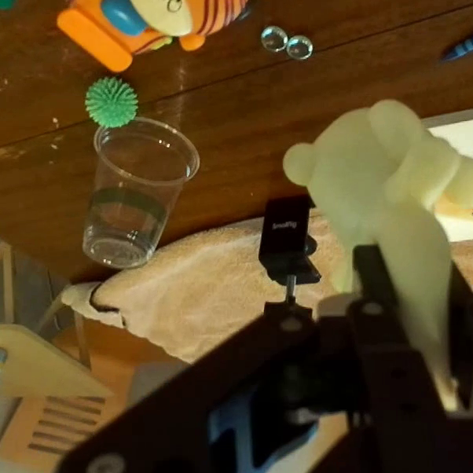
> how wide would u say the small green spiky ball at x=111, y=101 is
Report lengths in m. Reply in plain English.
It measures about 0.039 m.
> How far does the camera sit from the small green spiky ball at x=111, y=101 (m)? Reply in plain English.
0.439 m from the camera.
